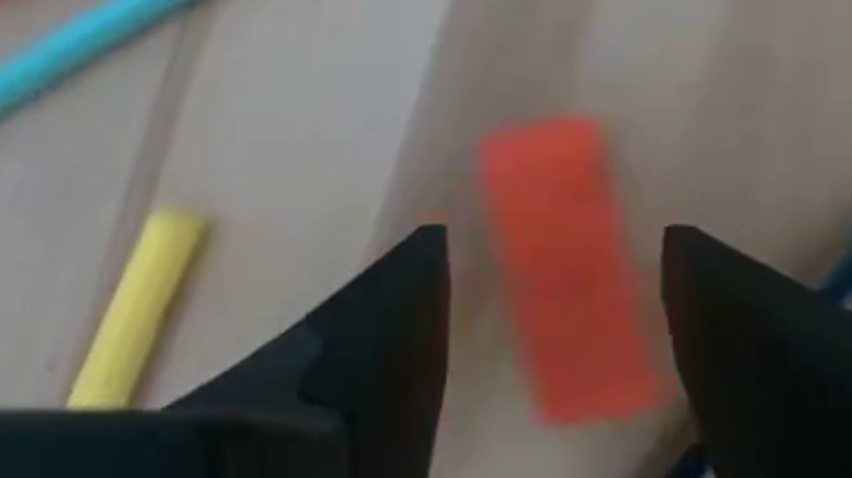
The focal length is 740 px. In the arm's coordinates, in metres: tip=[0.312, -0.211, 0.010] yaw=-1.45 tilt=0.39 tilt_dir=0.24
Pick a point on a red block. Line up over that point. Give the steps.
Red block: pixel (544, 159)
Where the gripper would land: (558, 251)
Gap right in the picture ≈ -0.002 m
Gap up in the picture ≈ 0.015 m
Picture right, in the arm's axes = (cos(yaw), sin(yaw)) = (cos(-1.45), sin(-1.45)) = (0.121, -0.993)
Picture up, in the arm's axes = (-sin(yaw), cos(yaw)) = (0.993, 0.121)
Move = gap right · picture right + gap up · picture up = -0.002 · (0.121, -0.993) + 0.015 · (0.993, 0.121) = (0.015, 0.004) m
New position = tip + move = (0.312, -0.211) + (0.015, 0.004) = (0.327, -0.207) m
Distance to move = √(0.015² + 0.004²) = 0.016 m
Already lined up (within 0.02 m)? 0.016 < 0.02, so yes
